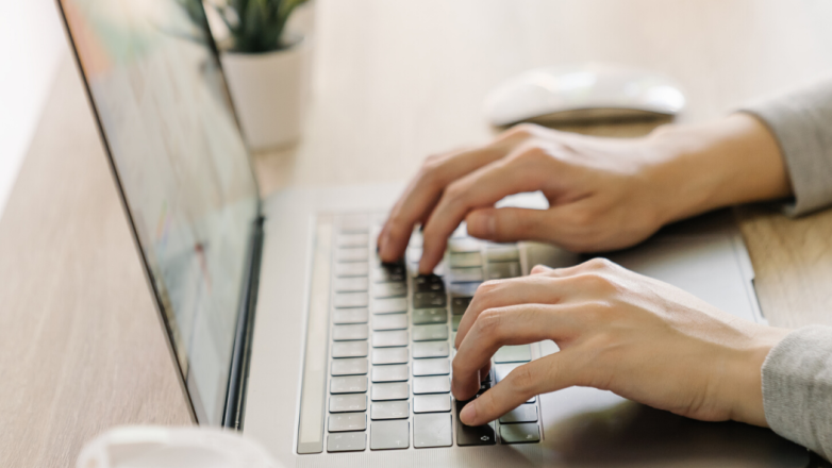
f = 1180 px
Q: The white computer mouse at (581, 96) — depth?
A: roughly 28.5 inches
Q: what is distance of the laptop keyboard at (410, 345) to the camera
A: roughly 21.8 inches
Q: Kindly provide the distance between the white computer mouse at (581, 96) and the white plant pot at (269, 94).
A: roughly 7.5 inches
